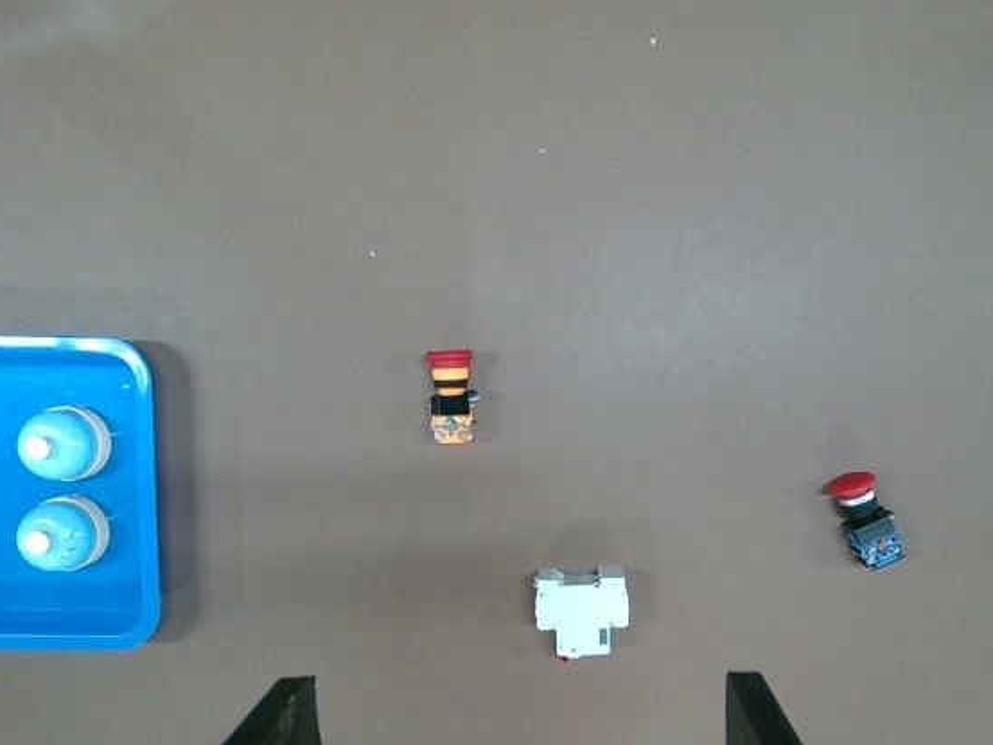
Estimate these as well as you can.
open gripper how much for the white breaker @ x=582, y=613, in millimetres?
Roughly 79 mm

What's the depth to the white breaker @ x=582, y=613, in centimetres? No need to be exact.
Roughly 58 cm

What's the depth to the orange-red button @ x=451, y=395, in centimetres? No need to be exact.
Roughly 57 cm

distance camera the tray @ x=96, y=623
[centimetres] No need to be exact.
Roughly 60 cm

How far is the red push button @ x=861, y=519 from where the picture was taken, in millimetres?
Roughly 585 mm

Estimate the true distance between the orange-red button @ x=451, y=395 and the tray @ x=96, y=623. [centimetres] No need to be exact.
Roughly 38 cm

